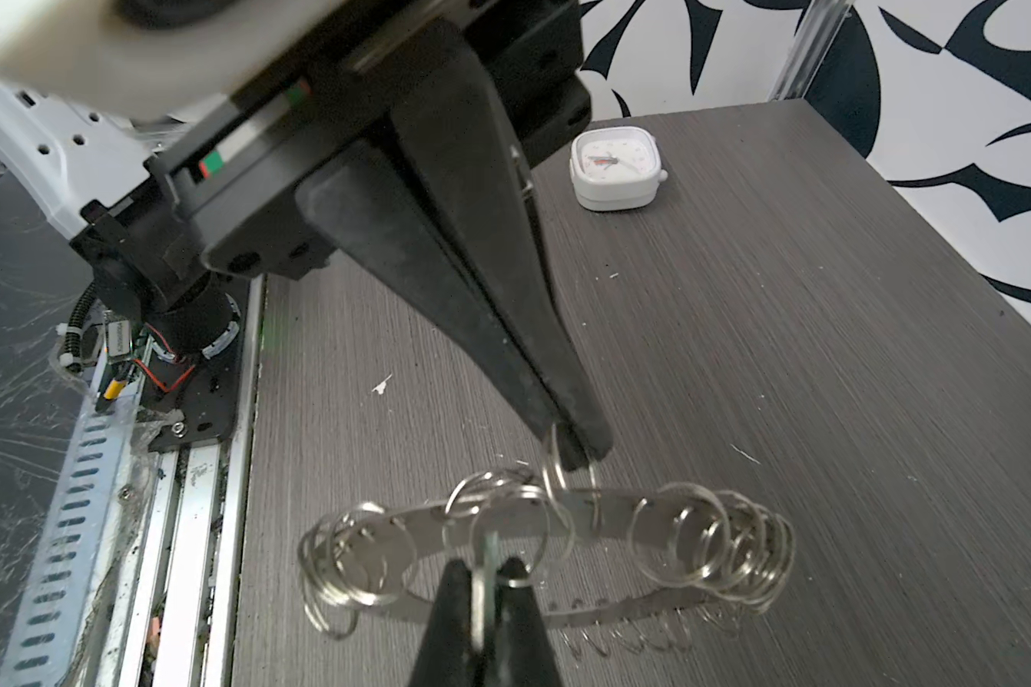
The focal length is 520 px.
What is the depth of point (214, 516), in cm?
36.4
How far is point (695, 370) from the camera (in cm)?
44.5
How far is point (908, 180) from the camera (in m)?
0.619
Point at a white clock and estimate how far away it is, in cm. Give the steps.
Position in the image: (620, 174)
Edges: (571, 174), (660, 162)
Size in pixels = √((660 - 571)² + (174 - 162)²) = 90 px
Actual size ≈ 9.5 cm
Distance = focal length · actual size / size in pixels = 520 · 9.5 / 90 = 54.9 cm
